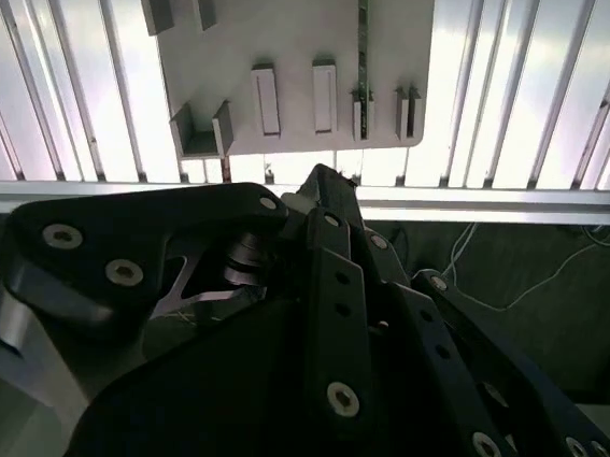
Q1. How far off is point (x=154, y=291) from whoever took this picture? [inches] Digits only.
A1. 2.8

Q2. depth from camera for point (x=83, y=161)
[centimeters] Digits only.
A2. 38.6

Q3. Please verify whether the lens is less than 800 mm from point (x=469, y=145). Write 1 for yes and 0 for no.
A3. 1

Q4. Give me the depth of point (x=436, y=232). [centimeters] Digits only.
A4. 139.3

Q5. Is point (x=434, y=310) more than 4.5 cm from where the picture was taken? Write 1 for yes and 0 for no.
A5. 1

